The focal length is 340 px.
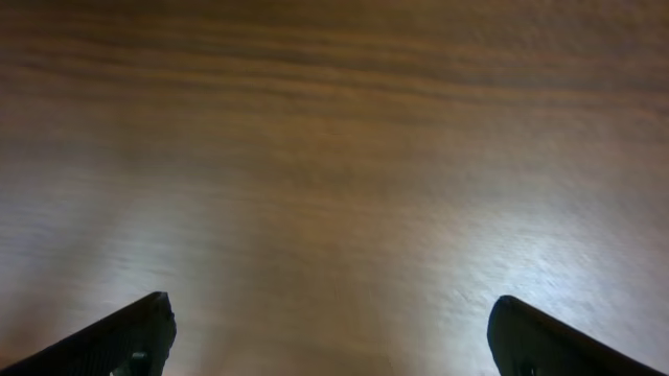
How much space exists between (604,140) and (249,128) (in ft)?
0.66

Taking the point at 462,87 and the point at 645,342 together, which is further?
the point at 645,342

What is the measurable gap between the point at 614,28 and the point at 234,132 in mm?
210

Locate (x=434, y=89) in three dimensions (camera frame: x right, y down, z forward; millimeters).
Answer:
(57, -54, 187)

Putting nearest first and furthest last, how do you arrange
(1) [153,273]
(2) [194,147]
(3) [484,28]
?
1. (3) [484,28]
2. (2) [194,147]
3. (1) [153,273]

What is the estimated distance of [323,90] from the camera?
0.20 m

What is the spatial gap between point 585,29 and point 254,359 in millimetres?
302

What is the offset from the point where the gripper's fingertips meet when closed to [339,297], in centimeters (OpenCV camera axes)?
(0.6, 4.2, 14.2)

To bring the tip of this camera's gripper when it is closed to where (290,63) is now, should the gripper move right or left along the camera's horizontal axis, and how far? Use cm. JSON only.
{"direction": "left", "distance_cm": 2.4}

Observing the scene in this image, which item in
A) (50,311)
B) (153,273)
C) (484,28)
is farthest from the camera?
(50,311)

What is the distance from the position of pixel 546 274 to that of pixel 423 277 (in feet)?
0.24

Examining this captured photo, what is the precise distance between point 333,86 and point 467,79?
7.3 centimetres

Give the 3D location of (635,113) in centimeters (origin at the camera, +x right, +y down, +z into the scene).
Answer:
(15.8, -3.8, 17.5)

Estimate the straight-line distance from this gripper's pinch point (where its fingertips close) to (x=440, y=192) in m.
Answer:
0.13

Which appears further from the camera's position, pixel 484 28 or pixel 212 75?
pixel 212 75

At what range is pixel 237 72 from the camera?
7.88 inches

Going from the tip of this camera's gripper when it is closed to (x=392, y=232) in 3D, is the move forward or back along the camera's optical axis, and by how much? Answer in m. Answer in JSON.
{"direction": "forward", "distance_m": 0.121}

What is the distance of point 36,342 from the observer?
299 mm

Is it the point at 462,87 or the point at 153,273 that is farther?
the point at 153,273

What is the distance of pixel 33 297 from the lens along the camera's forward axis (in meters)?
0.28

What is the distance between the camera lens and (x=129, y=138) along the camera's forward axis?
0.22 metres

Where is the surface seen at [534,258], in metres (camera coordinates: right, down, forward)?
(0.125, 0.044, 0.207)

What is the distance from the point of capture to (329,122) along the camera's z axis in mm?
201

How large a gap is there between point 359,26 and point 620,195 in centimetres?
17.4

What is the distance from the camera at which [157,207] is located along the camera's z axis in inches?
9.34

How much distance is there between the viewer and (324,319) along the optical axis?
0.24m

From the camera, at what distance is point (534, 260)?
0.21 m
